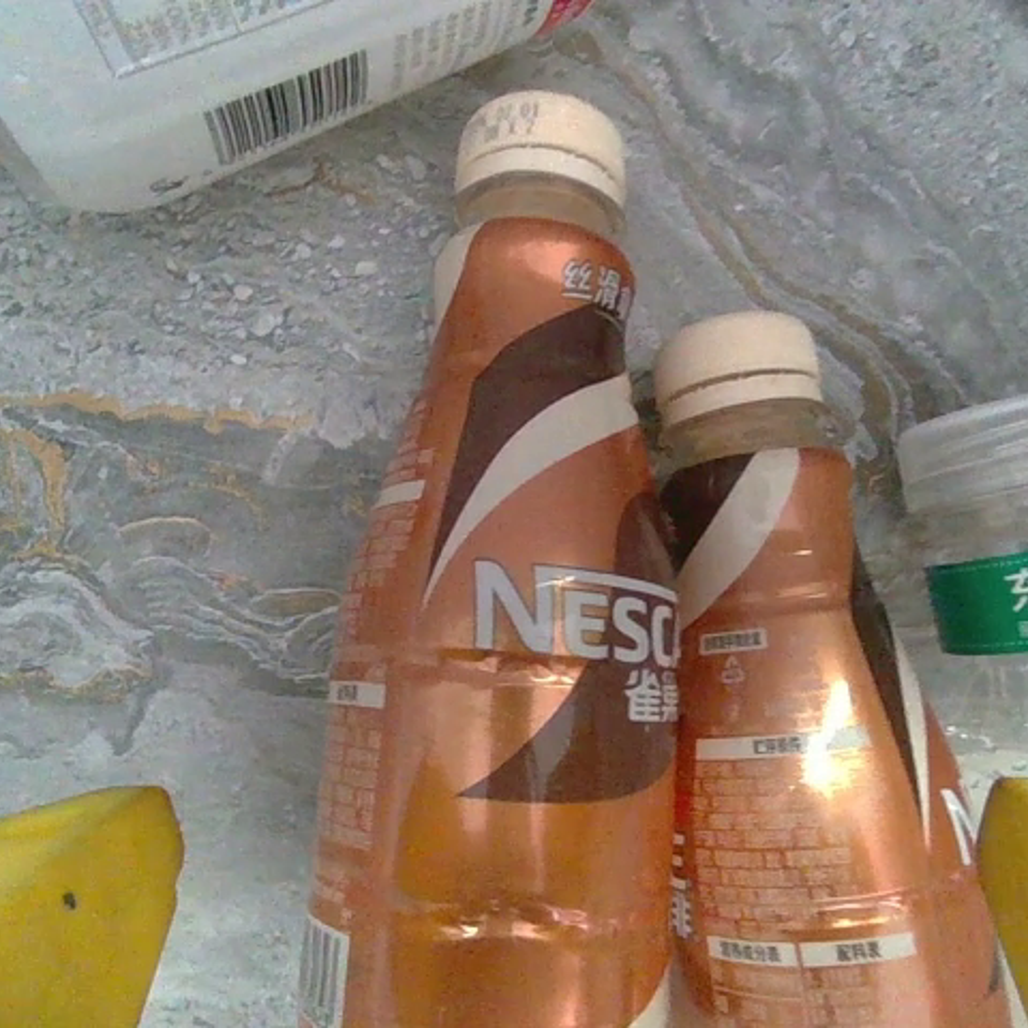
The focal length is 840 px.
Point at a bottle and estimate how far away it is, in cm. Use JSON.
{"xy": [493, 894], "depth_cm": 11.2}
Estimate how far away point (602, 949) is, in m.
0.116
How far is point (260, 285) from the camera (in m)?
0.167
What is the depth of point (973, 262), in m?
0.201
